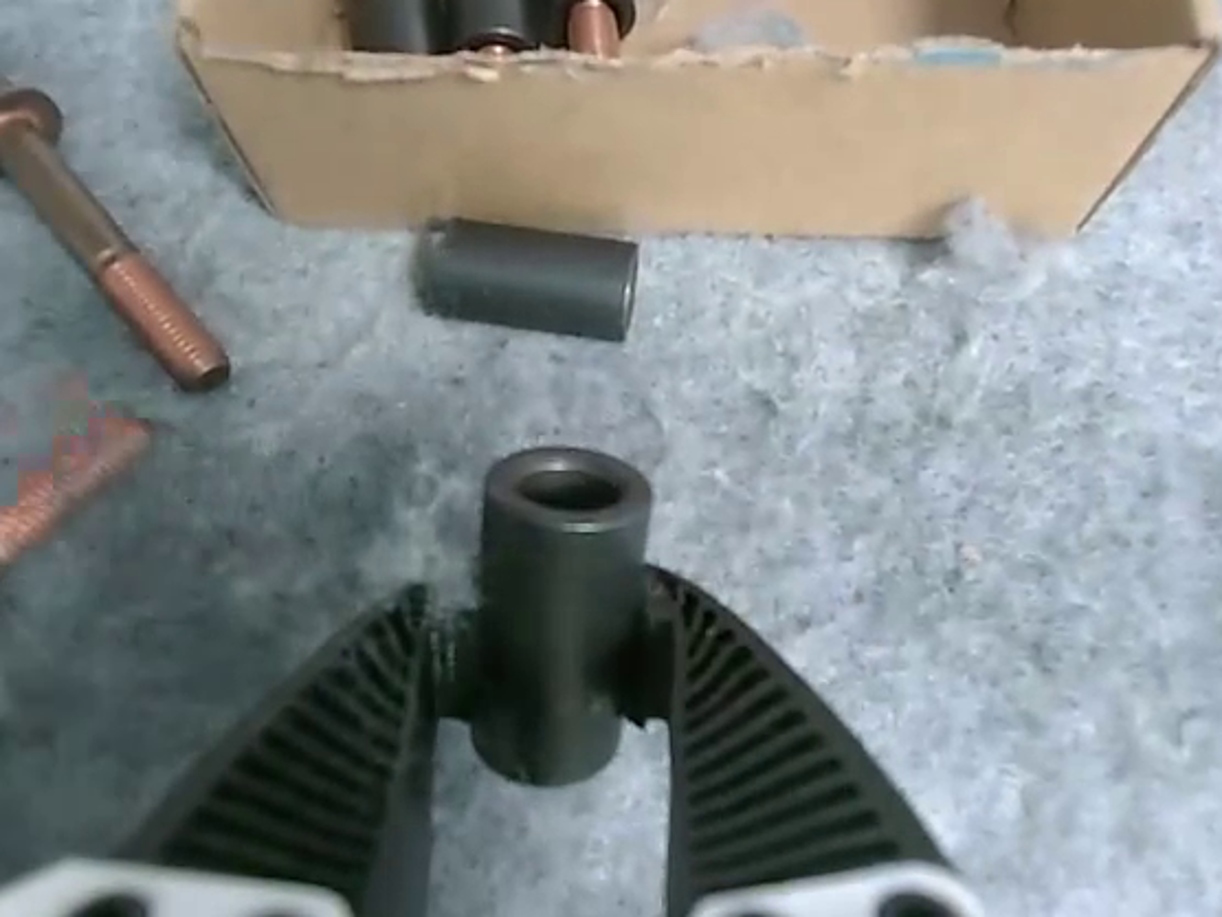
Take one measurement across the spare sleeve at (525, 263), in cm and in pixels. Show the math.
True size ≈ 1.7 cm
Opposite edges: (516, 329), (530, 228)
Size in pixels = √((530 - 516)² + (329 - 228)²) = 102 px
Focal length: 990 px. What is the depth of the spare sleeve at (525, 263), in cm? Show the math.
Depth = focal length · true size / size in pixels = 990 · 1.7 / 102 = 16.5 cm
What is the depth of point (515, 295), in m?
0.167
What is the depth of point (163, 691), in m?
0.150
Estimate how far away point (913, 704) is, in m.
0.150
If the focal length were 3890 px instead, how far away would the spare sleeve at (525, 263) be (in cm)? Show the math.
Depth = focal length · true size / size in pixels = 3890 · 1.7 / 102 = 64.8 cm
